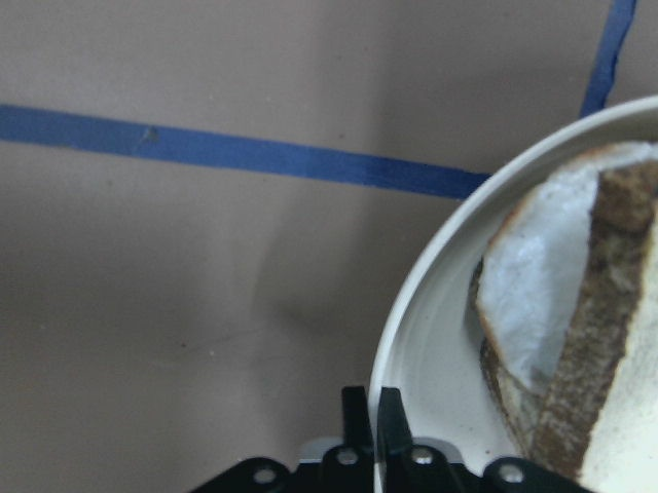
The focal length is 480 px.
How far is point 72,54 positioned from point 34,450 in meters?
0.13

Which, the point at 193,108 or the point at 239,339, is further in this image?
the point at 239,339

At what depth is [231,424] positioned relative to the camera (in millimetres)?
170

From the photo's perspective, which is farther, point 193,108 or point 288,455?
point 288,455

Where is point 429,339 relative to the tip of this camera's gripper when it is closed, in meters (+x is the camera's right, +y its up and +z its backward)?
(0.023, 0.024, -0.013)

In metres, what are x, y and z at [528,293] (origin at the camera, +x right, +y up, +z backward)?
(0.061, -0.014, -0.148)

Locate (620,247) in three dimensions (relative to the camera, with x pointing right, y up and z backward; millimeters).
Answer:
(74, 0, -122)

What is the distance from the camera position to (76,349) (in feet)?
0.50

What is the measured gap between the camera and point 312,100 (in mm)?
141

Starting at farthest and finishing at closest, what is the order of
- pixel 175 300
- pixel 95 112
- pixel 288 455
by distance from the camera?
1. pixel 288 455
2. pixel 175 300
3. pixel 95 112

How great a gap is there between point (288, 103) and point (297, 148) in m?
0.01

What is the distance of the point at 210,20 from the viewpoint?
0.428 ft

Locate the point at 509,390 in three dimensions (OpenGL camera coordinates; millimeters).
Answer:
(58, -47, -157)

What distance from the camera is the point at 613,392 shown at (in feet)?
0.45

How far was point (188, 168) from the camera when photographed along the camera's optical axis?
0.14 metres

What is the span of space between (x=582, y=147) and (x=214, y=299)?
13.1cm

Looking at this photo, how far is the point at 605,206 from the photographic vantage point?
124mm

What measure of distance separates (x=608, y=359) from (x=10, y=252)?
17.4 cm

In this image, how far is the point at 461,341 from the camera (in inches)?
6.80

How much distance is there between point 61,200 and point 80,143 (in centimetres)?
1.8

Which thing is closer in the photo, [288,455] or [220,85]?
[220,85]

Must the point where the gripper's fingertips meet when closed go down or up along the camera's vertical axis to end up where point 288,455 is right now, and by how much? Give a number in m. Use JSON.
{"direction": "down", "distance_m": 0.020}

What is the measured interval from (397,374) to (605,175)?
0.09m

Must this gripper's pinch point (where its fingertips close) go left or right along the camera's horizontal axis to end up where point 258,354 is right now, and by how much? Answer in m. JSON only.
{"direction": "left", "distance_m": 0.038}

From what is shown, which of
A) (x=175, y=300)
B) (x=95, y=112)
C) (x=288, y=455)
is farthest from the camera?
(x=288, y=455)

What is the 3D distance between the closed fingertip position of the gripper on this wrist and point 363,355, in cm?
2.2

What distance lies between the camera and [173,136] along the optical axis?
137 mm
